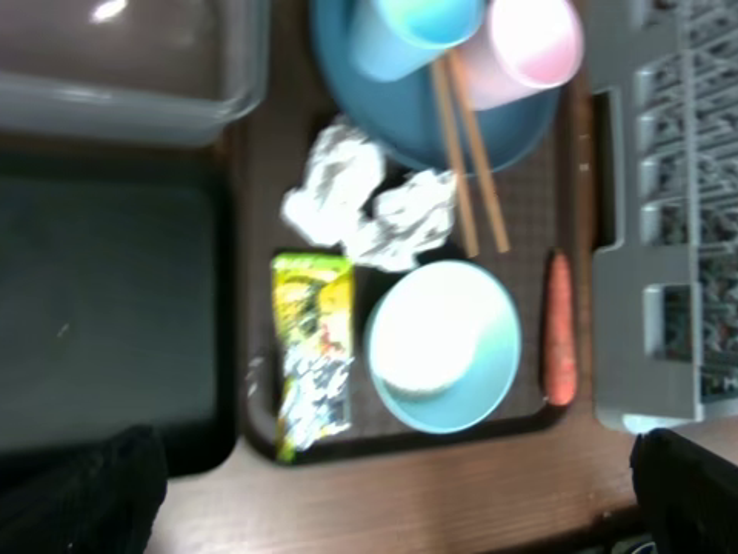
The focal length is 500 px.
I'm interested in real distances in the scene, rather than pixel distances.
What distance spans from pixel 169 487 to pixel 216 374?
0.250 ft

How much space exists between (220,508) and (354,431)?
10.3cm

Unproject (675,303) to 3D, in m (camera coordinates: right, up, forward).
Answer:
(0.252, -0.022, 0.394)

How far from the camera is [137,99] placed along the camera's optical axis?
0.241 meters

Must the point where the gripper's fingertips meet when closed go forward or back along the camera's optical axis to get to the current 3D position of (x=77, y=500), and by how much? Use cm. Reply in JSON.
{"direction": "back", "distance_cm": 1.8}

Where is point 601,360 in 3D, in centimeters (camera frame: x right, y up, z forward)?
(21.8, -7.8, 45.3)

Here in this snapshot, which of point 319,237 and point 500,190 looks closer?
point 319,237

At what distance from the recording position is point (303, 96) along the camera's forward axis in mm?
368

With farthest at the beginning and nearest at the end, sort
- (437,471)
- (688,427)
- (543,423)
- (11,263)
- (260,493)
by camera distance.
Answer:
1. (688,427)
2. (543,423)
3. (437,471)
4. (260,493)
5. (11,263)

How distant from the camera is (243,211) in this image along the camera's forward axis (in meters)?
0.349

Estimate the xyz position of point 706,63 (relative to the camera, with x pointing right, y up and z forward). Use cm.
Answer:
(35.0, 22.1, 49.3)

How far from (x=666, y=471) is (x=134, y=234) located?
318 millimetres

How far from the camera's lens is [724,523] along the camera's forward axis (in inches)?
2.59

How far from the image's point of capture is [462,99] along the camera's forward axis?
1.205 feet

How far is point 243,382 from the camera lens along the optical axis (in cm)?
34.4

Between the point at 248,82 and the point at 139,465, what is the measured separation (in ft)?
0.706

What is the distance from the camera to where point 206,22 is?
0.345m

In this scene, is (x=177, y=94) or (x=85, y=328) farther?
(x=177, y=94)

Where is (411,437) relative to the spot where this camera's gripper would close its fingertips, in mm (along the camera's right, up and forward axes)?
(28, -90, 289)

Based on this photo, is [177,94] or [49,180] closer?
[49,180]

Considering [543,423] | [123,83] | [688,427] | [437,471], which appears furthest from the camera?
[688,427]

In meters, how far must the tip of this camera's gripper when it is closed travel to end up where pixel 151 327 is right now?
0.270

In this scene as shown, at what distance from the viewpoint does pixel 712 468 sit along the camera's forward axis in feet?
0.238

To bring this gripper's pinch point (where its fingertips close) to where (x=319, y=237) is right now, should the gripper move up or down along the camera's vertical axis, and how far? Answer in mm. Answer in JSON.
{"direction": "up", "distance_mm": 62}

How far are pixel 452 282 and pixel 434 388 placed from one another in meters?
0.085

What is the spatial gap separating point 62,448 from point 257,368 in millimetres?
121

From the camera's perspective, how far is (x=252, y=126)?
0.354m
